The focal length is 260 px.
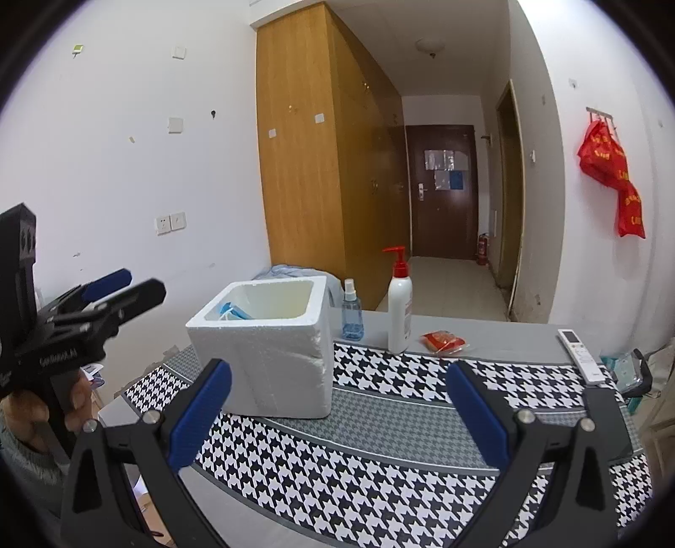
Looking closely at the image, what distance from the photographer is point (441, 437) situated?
0.928 ft

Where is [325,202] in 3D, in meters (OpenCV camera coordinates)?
(-0.079, -0.515, 1.531)

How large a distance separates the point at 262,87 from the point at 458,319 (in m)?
1.884

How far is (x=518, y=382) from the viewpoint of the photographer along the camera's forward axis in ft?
1.120

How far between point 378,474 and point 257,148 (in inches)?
73.19

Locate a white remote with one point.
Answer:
(582, 356)

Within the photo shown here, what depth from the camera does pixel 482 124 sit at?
2.764 metres

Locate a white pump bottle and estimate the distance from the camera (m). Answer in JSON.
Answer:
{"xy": [399, 311], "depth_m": 0.446}

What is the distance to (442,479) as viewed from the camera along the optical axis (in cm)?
22.1

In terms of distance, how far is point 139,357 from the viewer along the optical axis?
37.29 inches

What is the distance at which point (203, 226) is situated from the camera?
127.4 cm

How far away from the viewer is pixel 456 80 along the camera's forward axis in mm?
2260

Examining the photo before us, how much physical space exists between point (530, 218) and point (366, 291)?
142.6 cm

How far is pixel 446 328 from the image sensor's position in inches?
21.30

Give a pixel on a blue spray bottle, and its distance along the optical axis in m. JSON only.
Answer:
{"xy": [352, 311], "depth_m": 0.524}

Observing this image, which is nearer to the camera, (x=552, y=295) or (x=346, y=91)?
(x=552, y=295)

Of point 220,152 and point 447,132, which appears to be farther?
point 447,132

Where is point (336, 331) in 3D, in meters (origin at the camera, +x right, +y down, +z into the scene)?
(-0.002, 0.100, 0.582)

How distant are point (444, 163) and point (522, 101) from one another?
7.130 ft

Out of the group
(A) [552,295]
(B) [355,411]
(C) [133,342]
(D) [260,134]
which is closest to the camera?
(B) [355,411]
